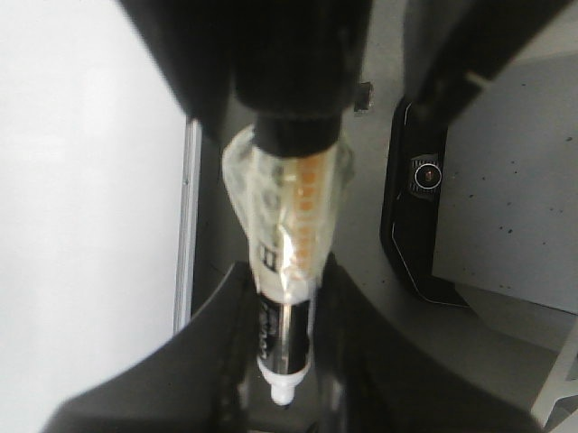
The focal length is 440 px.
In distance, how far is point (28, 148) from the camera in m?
0.300

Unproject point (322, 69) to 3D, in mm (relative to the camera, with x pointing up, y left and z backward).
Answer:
(19, -5, -65)

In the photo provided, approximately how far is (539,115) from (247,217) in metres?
0.585

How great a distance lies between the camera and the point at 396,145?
98.4cm

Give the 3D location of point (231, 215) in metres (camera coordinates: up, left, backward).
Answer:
(-0.046, 0.143, -1.090)

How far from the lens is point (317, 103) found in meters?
0.067

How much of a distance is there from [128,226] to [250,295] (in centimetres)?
28.9

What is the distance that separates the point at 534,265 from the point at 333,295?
543 millimetres

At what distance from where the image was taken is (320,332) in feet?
0.343

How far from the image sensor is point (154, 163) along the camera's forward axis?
0.377 metres

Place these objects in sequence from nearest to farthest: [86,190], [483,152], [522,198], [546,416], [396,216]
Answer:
[86,190]
[546,416]
[522,198]
[483,152]
[396,216]

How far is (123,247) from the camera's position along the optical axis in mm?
360

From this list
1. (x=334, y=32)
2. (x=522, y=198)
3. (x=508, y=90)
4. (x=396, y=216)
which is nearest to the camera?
(x=334, y=32)

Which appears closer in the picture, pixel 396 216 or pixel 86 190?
pixel 86 190

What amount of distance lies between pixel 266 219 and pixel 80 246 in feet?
0.955

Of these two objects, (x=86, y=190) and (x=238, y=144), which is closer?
(x=238, y=144)

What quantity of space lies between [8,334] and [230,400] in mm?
299

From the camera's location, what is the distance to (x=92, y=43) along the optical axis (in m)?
0.329

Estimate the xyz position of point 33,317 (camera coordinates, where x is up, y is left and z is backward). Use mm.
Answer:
(-85, 178, -311)

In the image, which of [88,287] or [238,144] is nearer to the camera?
[238,144]

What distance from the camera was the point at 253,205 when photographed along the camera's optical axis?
8.8cm

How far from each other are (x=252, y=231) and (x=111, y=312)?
0.308 m

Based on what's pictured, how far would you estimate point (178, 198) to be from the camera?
39.8 cm
